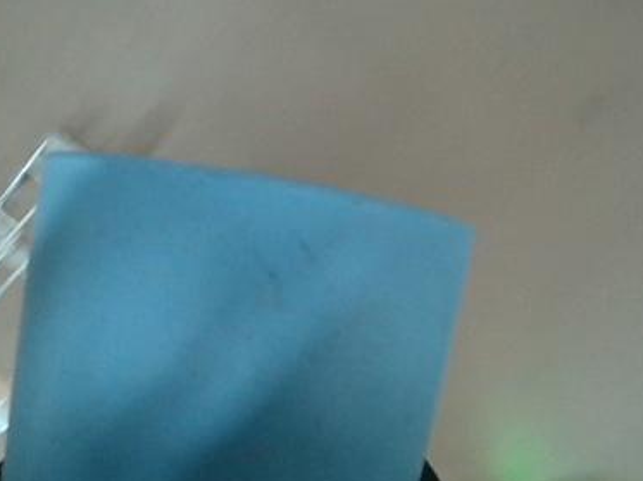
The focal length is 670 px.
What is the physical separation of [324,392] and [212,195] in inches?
1.32

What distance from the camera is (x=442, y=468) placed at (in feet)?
2.207

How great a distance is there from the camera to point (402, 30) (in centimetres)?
44.6

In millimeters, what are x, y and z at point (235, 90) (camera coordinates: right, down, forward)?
(-64, -110, 484)

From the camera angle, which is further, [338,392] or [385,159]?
[385,159]

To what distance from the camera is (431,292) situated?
10.8 cm

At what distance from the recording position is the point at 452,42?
0.447 metres

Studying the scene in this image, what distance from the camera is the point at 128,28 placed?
18.37 inches

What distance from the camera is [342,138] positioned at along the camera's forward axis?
495 millimetres

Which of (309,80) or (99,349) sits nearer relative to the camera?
(99,349)

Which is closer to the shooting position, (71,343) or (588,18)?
(71,343)

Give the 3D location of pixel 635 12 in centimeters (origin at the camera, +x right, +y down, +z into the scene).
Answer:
(19.2, -14.1, 42.5)

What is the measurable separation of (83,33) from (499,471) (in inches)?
21.35

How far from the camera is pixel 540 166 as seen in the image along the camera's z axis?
487 millimetres

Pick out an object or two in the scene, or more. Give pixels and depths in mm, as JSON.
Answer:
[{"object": "cup", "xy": [223, 406], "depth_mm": 96}]

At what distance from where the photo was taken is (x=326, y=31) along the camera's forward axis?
0.453 metres

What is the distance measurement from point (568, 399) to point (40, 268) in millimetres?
580

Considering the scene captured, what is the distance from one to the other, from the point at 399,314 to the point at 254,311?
23 millimetres
